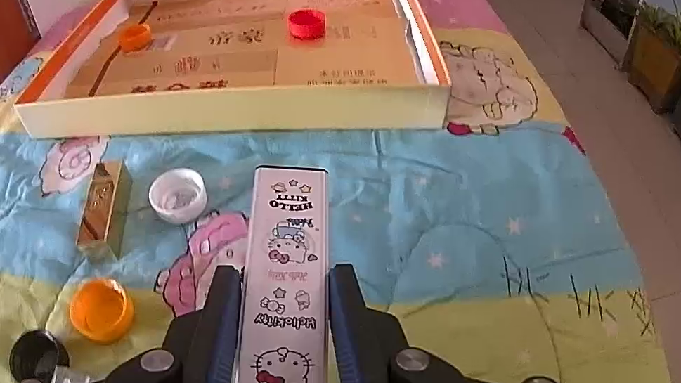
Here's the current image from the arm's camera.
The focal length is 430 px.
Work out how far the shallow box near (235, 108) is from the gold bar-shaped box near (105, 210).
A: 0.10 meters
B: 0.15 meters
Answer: A: 0.10 meters
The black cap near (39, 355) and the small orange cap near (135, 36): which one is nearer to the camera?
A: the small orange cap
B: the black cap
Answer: B: the black cap
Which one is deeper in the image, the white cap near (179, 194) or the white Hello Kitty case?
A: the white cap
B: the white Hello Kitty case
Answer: A: the white cap
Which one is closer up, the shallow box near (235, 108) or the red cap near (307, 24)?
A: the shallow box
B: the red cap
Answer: A: the shallow box
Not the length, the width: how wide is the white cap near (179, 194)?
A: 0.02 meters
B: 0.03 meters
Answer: B: 0.03 meters
